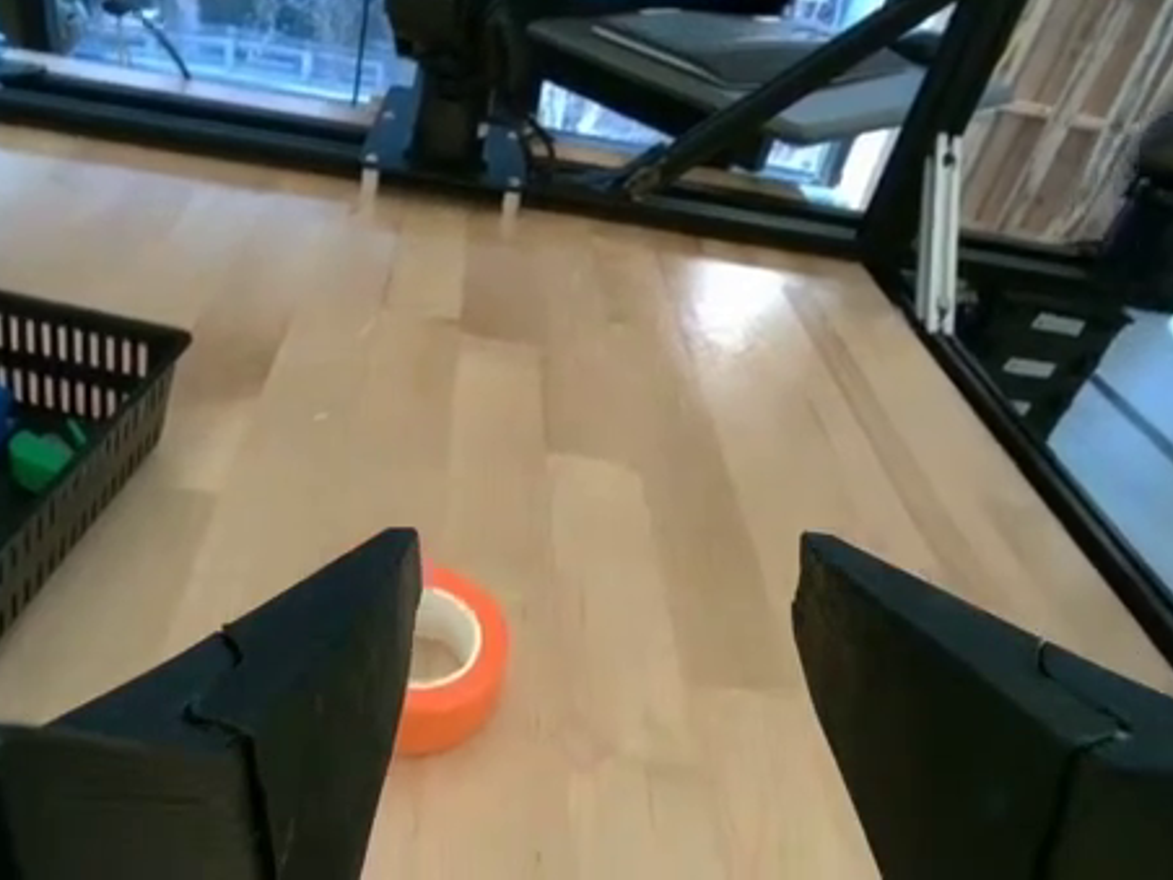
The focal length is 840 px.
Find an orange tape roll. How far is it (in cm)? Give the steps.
Location: (450, 702)
Edges: (445, 747), (470, 583)
Size in the image = sqrt((470 - 445)**2 + (747 - 583)**2) = 166 px
Real size ~ 5.7 cm
Distance from the camera = focal length * real size / size in the image = 840 * 5.7 / 166 = 28.8 cm
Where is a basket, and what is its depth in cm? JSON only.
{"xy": [81, 362], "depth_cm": 35.3}
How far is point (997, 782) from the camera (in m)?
0.07
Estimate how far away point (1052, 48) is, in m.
3.09
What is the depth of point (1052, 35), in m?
3.07
